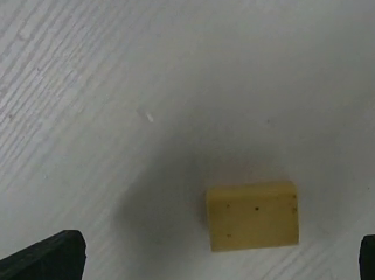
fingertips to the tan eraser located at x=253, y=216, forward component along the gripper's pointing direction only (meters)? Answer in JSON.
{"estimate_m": 0.013}
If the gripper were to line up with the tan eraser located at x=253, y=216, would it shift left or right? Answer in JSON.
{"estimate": "right"}
